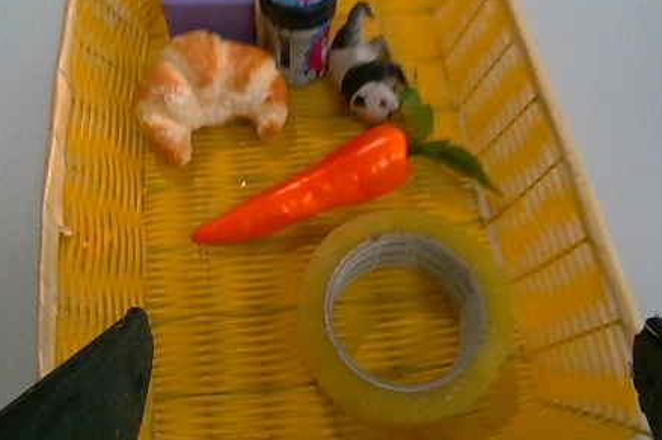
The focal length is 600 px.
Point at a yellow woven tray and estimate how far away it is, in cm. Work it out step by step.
Pixel: (240, 434)
Edge pixels: (42, 238), (580, 167)
Apparent span = √((580 - 42)² + (238 - 167)²) = 543 px
True span ≈ 28.6 cm
Distance from the camera = focal length × true span / apparent span = 600 × 28.6 / 543 = 31.6 cm
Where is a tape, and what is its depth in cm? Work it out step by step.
Pixel: (388, 238)
Edge pixels: (407, 211), (407, 425)
Apparent span = 425 - 211 = 214 px
True span ≈ 10.8 cm
Distance from the camera = focal length × true span / apparent span = 600 × 10.8 / 214 = 30.3 cm
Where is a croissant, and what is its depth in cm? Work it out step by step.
Pixel: (207, 79)
Edge pixels: (138, 113), (277, 69)
Apparent span = √((277 - 138)² + (113 - 69)²) = 146 px
True span ≈ 9.1 cm
Distance from the camera = focal length × true span / apparent span = 600 × 9.1 / 146 = 37.4 cm
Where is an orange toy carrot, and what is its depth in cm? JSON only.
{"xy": [365, 169], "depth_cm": 35.3}
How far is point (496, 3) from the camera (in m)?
0.394
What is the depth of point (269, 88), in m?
0.379
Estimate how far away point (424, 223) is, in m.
0.320
